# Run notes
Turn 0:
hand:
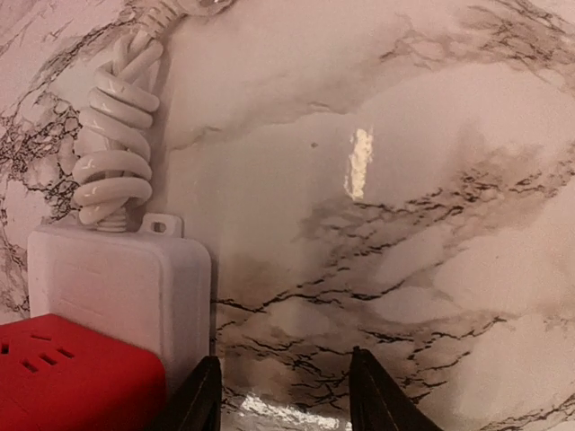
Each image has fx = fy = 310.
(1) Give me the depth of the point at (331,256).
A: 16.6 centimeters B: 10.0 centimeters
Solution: B
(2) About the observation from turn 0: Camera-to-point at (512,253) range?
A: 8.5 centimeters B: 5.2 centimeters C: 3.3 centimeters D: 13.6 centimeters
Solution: A
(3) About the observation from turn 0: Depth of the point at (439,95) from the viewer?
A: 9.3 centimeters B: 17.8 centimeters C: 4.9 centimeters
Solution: A
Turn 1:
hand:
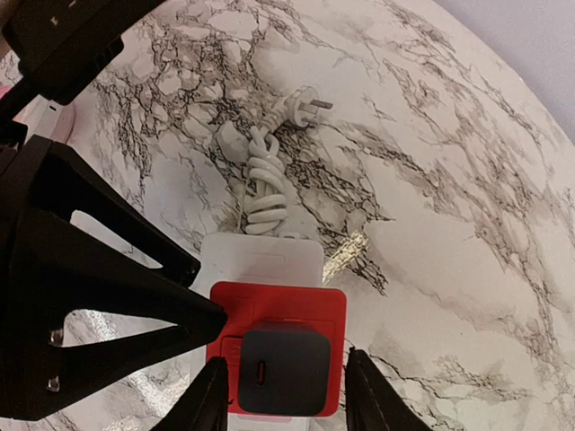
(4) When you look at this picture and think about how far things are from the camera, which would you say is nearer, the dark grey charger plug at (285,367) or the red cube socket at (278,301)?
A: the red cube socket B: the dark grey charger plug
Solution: B
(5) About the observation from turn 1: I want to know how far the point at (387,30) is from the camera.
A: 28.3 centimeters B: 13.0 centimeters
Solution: A
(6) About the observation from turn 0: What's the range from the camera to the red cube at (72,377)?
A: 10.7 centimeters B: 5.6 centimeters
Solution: B
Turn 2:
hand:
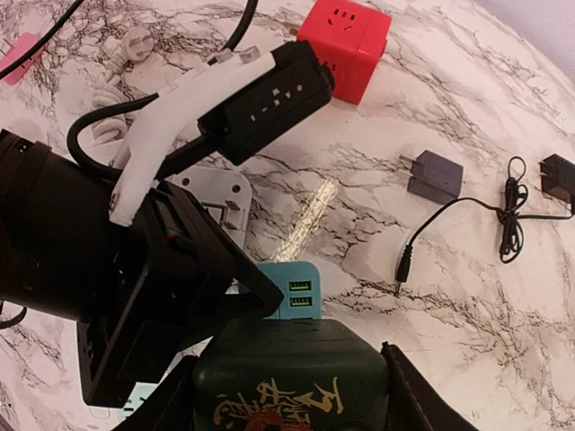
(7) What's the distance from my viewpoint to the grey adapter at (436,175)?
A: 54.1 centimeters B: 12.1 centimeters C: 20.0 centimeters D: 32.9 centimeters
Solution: C
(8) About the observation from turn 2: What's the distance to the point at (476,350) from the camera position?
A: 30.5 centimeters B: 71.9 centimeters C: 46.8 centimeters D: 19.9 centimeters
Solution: D
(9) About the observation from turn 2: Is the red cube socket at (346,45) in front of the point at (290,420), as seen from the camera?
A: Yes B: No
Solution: B
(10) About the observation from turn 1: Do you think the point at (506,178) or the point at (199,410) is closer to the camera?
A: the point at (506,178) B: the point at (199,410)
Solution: B
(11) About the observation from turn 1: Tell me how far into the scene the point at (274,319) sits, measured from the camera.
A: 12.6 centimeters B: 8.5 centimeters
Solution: A
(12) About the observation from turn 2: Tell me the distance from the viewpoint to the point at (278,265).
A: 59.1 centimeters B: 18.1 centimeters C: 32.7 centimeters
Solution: B
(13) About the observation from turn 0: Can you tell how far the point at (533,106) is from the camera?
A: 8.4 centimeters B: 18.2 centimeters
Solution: A
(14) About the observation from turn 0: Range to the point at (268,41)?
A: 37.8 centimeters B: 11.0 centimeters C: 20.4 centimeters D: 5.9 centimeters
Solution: B
